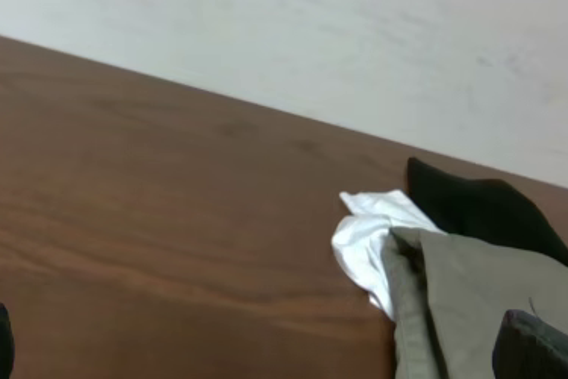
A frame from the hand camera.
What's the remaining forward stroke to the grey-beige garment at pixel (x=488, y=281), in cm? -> 19.7
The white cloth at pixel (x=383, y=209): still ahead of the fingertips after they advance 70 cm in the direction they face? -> nope
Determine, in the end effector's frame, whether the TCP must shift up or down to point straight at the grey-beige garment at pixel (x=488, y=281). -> down
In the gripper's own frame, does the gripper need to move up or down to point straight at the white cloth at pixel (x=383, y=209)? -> down
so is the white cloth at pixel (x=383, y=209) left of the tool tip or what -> nope
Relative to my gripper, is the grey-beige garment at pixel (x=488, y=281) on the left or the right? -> right
